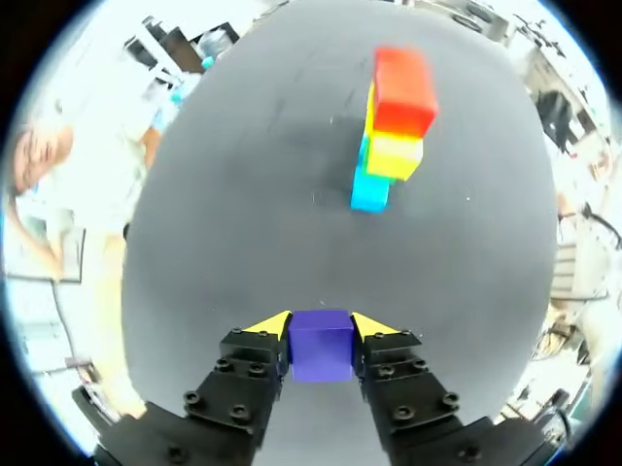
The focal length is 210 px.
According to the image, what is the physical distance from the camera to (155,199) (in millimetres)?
230

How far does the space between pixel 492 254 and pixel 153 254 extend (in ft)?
1.434

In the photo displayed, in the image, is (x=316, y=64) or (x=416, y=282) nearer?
(x=416, y=282)

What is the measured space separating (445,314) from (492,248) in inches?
3.73

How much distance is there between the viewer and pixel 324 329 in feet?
0.287

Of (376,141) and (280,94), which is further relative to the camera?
(280,94)

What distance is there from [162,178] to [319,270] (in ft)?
0.886

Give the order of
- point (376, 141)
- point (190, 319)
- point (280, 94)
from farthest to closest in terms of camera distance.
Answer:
point (280, 94) > point (190, 319) > point (376, 141)

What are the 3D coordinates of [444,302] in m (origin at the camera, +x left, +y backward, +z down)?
(-0.127, -0.174, 0.067)

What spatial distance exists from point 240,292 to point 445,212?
23.2cm

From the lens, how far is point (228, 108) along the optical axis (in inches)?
9.18

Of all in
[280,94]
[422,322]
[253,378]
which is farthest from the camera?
[280,94]

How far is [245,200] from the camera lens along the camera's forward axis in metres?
0.211

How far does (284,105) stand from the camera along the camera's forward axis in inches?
8.71

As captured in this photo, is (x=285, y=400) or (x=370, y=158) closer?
(x=370, y=158)

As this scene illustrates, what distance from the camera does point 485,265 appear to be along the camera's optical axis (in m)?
0.172

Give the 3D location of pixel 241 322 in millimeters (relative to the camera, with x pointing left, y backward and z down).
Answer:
(85, -196, 93)

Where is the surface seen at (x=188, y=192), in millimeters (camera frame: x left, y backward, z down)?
(173, -222, -58)

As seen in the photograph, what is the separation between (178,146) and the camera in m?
0.237

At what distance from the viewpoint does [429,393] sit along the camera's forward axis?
44 mm

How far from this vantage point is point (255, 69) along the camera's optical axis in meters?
0.241

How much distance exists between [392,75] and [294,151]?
0.147 m

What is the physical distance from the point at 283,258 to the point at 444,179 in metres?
0.193
